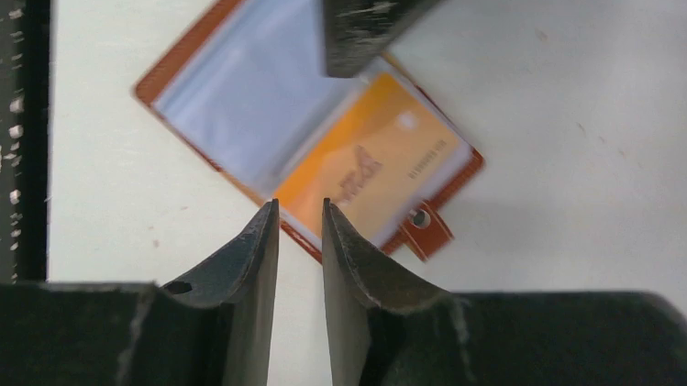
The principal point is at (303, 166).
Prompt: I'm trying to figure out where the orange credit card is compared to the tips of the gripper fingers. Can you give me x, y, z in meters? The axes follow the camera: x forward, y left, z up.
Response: [0.052, -0.044, 0.027]

